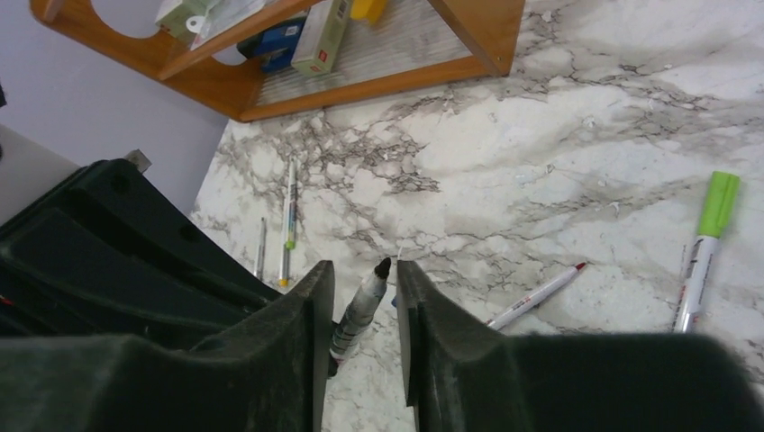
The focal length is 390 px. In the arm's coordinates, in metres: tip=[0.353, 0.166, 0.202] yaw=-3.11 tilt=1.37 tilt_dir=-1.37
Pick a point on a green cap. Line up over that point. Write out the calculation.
Green cap: pixel (725, 182)
Where the gripper would land: (539, 328)
Gap right in the image ≈ 0.127 m
Gap up in the image ≈ 0.067 m
Image right, in the arm's axes = (cos(yaw), sin(yaw)) = (cos(-3.11), sin(-3.11)) = (-1.000, -0.032)
Image up, in the arm's axes = (-sin(yaw), cos(yaw)) = (0.032, -1.000)
Move = gap right × image right + gap up × image up = 0.127 × (-1.000, -0.032) + 0.067 × (0.032, -1.000) = (-0.125, -0.071) m
Goal = tip + move = (0.353, 0.166) + (-0.125, -0.071) = (0.228, 0.095) m
Length of the move = √((-0.125)² + (-0.071)²) = 0.144 m
Lined up to begin with (within 0.02 m)? 0.144 ≥ 0.02, so no
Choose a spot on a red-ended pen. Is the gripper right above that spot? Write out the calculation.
Red-ended pen: pixel (560, 281)
Where the gripper would land: (539, 328)
Gap right in the image ≈ 0.024 m
Gap up in the image ≈ 0.028 m
Image right, in the arm's axes = (cos(yaw), sin(yaw)) = (cos(-3.11), sin(-3.11)) = (-1.000, -0.032)
Image up, in the arm's axes = (-sin(yaw), cos(yaw)) = (0.032, -1.000)
Move = gap right × image right + gap up × image up = 0.024 × (-1.000, -0.032) + 0.028 × (0.032, -1.000) = (-0.023, -0.029) m
Goal = tip + move = (0.353, 0.166) + (-0.023, -0.029) = (0.330, 0.137) m
Length of the move = √((-0.023)² + (-0.029)²) = 0.037 m
Lined up (within 0.02 m)? 0.037 ≥ 0.02, so no
